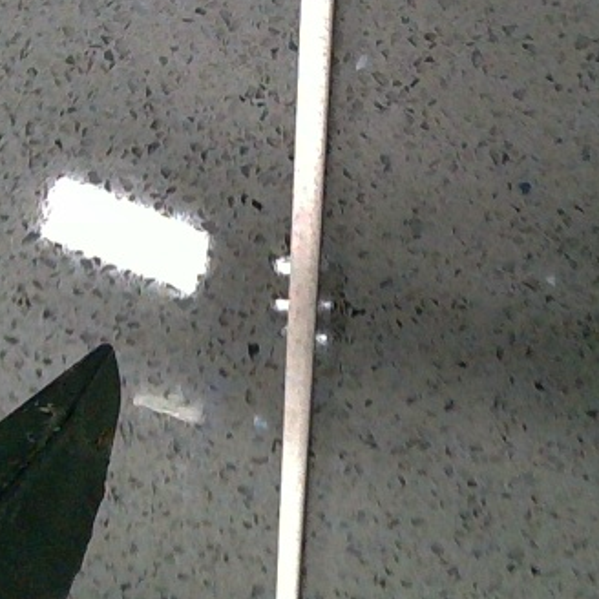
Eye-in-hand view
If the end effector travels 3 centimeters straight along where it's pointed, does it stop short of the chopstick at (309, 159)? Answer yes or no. Yes.
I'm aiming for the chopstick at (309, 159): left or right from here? Left.
